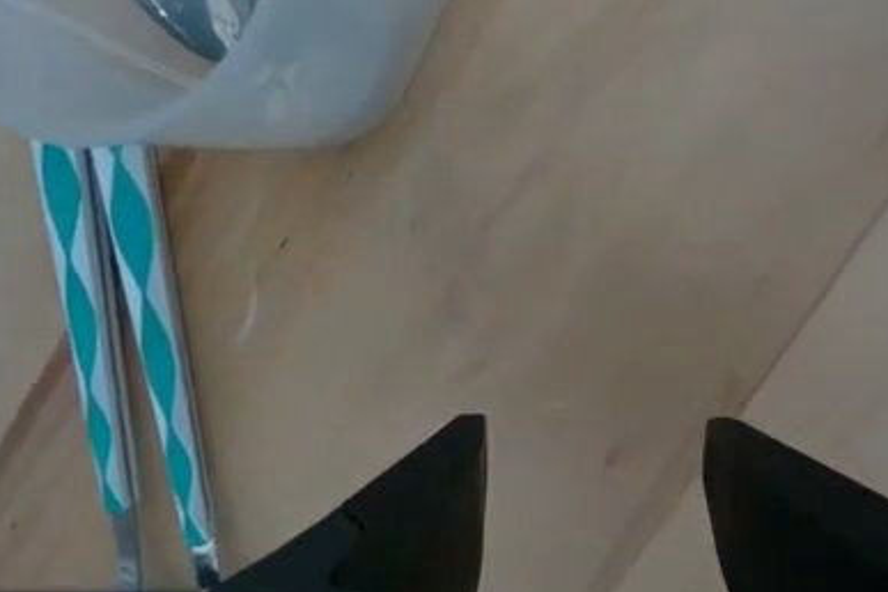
Left or right of the claw is the teal-striped spoons at <88, 324>?
A. left
B. right
A
Along the approach direction, how far must the gripper still advance to reach the teal-striped spoons at <88, 324>?
A. 84mm
B. 57mm
C. 124mm
D. 182mm
B
